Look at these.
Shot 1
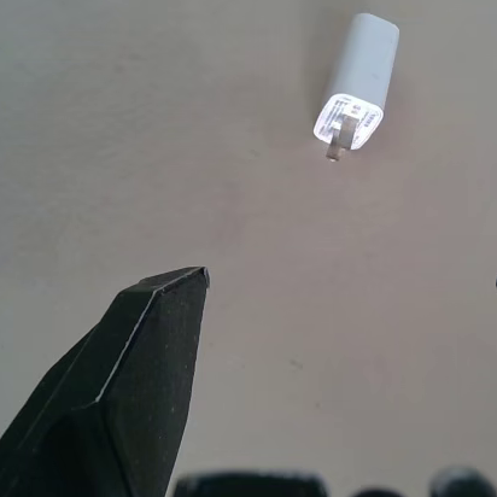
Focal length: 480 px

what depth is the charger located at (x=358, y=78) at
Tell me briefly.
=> Maybe 7.8 in.
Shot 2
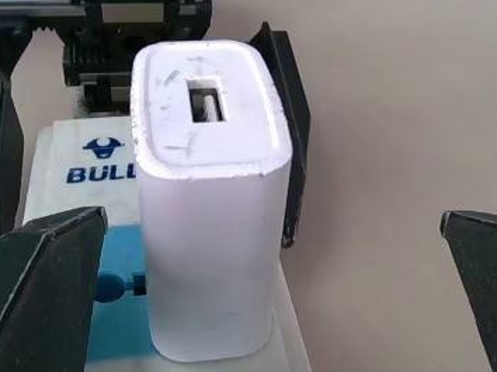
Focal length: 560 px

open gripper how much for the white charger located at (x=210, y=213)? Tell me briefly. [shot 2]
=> That'd be about 1.0 in.
